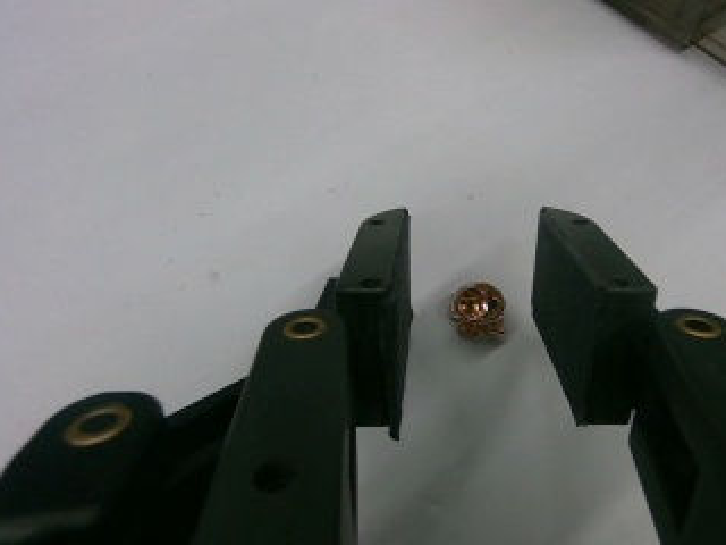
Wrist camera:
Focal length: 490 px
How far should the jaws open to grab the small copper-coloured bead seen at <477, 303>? 1.2 cm.
